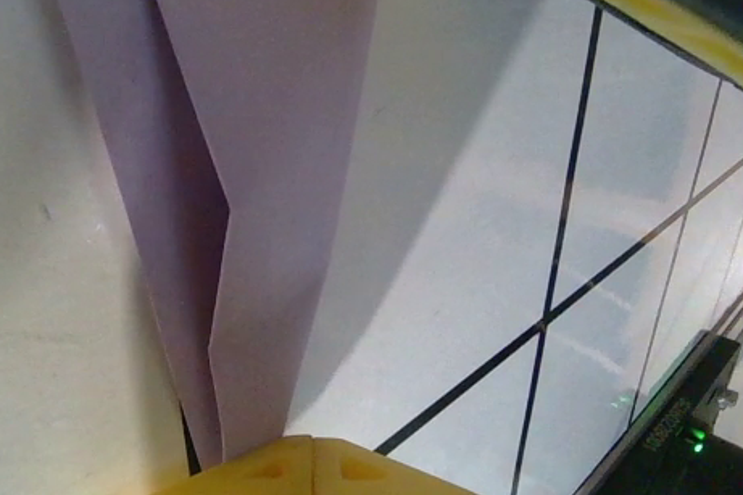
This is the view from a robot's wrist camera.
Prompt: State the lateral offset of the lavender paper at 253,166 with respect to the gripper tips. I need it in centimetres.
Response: 0.6 left

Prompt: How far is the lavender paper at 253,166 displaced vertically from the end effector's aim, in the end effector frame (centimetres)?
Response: 4.6 up

